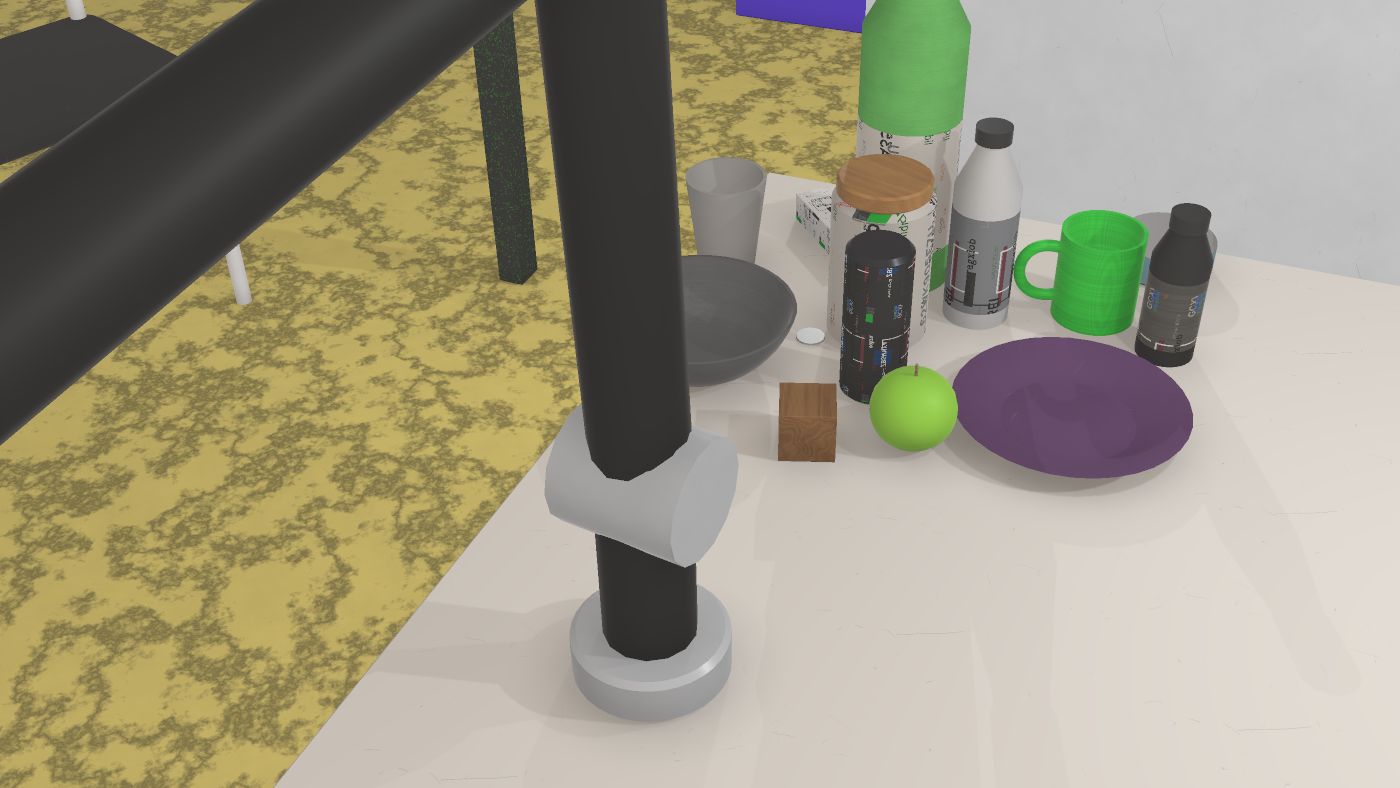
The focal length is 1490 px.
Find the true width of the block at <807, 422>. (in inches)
1.7 inches

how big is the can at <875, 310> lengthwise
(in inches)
5.0 inches

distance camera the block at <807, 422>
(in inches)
43.5 inches

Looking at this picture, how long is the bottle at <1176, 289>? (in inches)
5.4 inches

